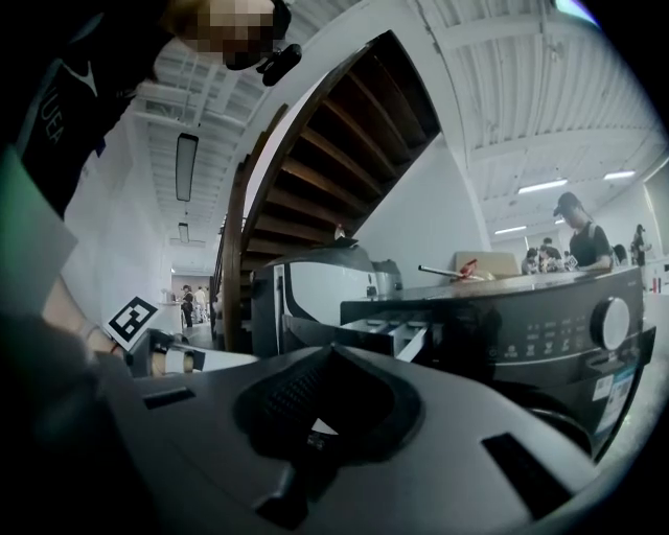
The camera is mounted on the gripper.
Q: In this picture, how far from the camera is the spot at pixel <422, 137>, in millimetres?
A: 1346 millimetres.
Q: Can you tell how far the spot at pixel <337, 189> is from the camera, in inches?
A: 58.9 inches.
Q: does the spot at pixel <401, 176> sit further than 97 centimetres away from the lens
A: Yes.
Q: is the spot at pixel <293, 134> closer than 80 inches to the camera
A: Yes.
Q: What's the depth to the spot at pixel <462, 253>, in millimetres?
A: 1300 millimetres.
